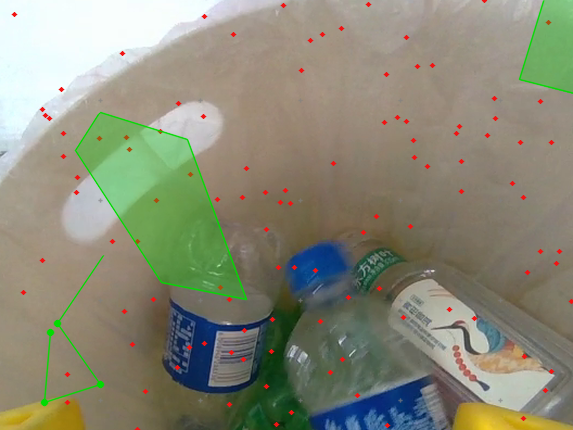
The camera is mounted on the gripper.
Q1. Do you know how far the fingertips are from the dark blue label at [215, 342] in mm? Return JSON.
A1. {"result_mm": 129}

